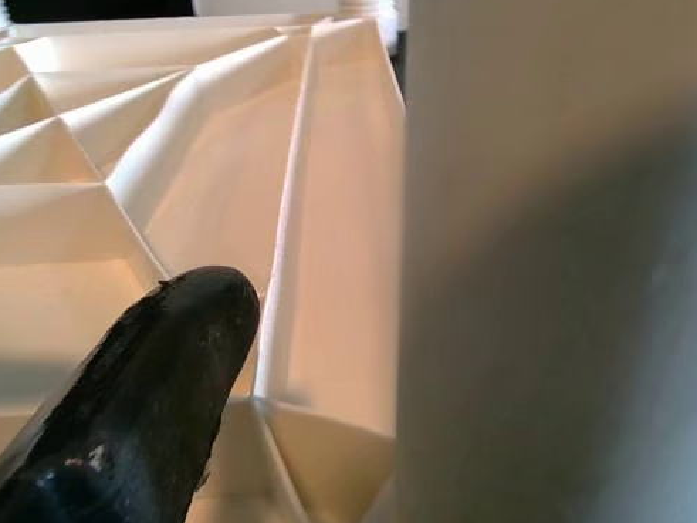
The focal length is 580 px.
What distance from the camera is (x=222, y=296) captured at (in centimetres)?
9.1

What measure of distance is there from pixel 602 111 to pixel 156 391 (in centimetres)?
5.6

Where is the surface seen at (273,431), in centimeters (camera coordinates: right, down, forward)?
(-1.3, 2.9, 10.2)

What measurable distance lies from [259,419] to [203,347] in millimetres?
26

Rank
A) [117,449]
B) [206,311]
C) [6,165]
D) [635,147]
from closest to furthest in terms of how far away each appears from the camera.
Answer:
[635,147]
[117,449]
[206,311]
[6,165]

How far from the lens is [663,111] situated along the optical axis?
3.9cm

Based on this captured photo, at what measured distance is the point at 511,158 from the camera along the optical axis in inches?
1.67

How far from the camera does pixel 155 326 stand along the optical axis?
0.075m

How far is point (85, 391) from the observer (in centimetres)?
6.3

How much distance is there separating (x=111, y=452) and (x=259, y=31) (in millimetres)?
380

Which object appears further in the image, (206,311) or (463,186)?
(206,311)

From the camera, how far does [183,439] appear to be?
0.237 ft

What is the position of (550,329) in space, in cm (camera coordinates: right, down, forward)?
(1.7, 0.6, 4.8)

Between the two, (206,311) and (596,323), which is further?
(206,311)

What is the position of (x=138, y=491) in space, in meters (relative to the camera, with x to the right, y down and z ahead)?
(-0.022, 0.024, 0.063)

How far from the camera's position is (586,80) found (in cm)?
3.9

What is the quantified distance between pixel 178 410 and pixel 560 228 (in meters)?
0.050

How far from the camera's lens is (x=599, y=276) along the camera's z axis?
0.147ft

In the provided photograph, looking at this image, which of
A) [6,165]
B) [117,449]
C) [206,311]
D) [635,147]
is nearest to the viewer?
[635,147]

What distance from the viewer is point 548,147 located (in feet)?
0.135
